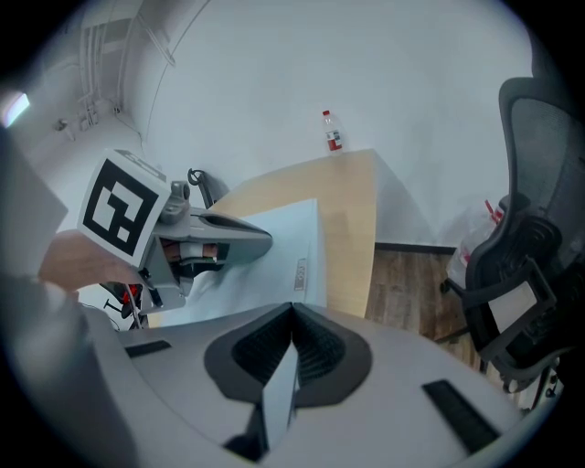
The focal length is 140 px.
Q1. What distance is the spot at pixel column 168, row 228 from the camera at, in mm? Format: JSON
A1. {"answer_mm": 89}

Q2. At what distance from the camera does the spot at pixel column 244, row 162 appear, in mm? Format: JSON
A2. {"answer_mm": 975}

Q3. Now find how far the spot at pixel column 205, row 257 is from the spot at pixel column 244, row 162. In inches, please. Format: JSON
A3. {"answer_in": 42.7}

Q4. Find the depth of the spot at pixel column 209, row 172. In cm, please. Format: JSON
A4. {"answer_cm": 121.0}

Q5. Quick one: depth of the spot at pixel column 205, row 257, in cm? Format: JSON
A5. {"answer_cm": 11.9}

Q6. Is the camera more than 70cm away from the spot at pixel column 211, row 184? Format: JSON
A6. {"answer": true}

